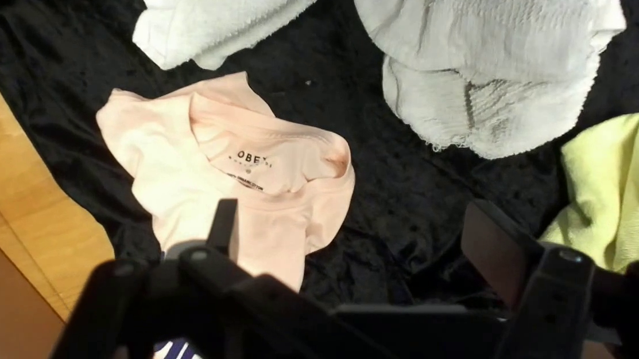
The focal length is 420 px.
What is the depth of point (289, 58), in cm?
36.9
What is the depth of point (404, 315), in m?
0.095
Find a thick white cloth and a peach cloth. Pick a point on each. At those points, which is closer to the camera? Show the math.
Thick white cloth: at (492, 20), depth ≈ 28.9 cm
Peach cloth: at (201, 143), depth ≈ 37.4 cm
Comparison: 28.9 < 37.4
Closer to the camera: thick white cloth
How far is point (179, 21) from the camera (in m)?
0.325
